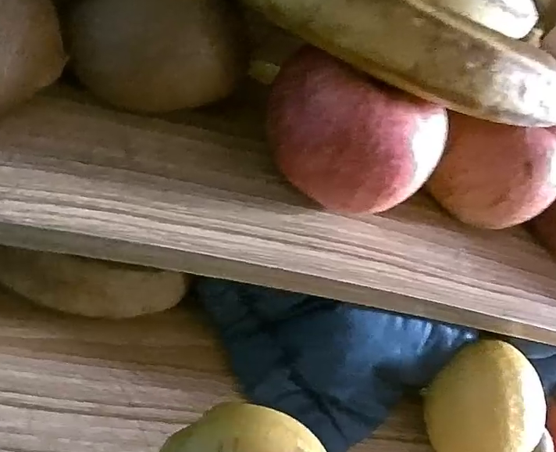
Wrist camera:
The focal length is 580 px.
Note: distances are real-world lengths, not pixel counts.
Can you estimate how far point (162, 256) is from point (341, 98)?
roughly 7.6 centimetres
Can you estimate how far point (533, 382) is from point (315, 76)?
roughly 16.8 centimetres
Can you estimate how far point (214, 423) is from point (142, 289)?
roughly 9.8 centimetres
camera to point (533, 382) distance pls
roughly 24.2 centimetres
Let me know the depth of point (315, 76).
roughly 18.4 centimetres
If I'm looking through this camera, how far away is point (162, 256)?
roughly 18.0 centimetres
